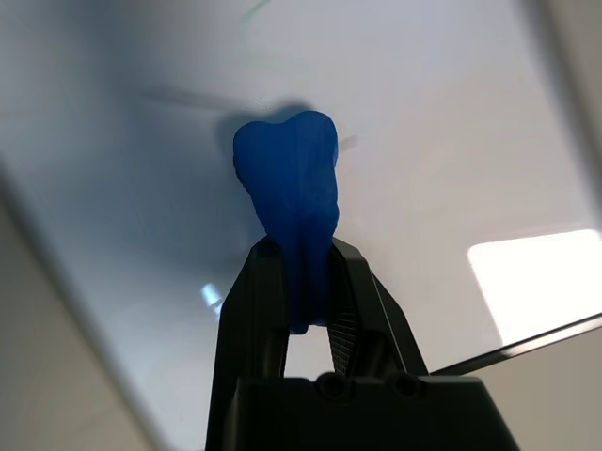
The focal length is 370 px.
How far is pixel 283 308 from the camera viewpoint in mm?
91

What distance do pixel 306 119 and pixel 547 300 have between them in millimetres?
157

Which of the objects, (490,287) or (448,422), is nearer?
(448,422)

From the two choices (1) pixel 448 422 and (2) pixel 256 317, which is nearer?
(1) pixel 448 422

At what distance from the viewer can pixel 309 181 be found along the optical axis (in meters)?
0.127

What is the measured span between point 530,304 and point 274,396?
0.577 feet

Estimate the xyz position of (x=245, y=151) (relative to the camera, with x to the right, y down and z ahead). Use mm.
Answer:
(-17, -25, 126)

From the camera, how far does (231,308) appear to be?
0.091m

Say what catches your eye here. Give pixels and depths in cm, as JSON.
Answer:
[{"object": "blue eraser", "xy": [289, 178], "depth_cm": 12.5}]

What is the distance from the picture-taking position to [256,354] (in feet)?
0.259

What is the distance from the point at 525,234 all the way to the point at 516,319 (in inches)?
1.82

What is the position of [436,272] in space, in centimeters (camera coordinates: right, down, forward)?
(6.8, 2.3, 17.9)

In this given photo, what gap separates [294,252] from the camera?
0.124 m

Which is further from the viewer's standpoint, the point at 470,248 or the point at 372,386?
the point at 470,248

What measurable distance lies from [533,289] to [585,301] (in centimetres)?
3.0

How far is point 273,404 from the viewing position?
0.202 feet

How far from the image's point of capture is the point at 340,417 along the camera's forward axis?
0.060 meters

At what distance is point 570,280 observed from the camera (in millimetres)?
185
